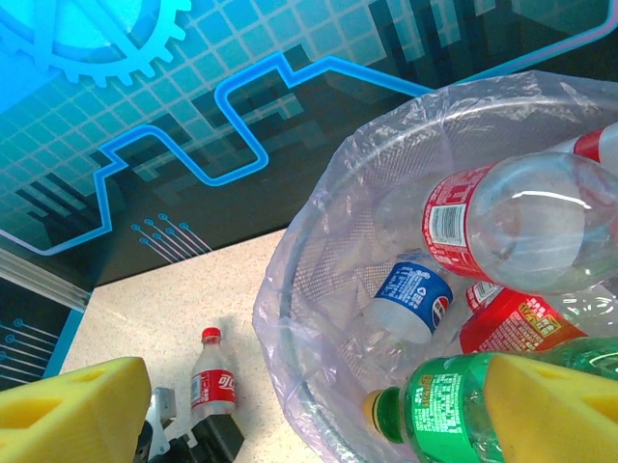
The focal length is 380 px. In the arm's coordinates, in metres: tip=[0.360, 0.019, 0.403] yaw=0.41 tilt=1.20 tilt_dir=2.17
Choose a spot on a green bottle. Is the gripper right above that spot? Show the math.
Green bottle: at (435, 400)
Going straight down, the gripper lands at: (433, 458)
Offset right in the image ≈ 0.007 m
Offset up in the image ≈ 0.023 m
Image right, in the arm's axes = (cos(yaw), sin(yaw)) = (cos(0.41), sin(0.41)) = (0.917, 0.399)
Image up, in the arm's axes = (-sin(yaw), cos(yaw)) = (-0.399, 0.917)
Move = offset right × image right + offset up × image up = 0.007 × (0.917, 0.399) + 0.023 × (-0.399, 0.917) = (-0.003, 0.024) m
New position = tip + move = (0.360, 0.019) + (-0.003, 0.024) = (0.357, 0.043) m
Distance to move = √((-0.003)² + 0.024²) = 0.024 m
Lined up (within 0.02 m)? 0.024 ≥ 0.02, so no
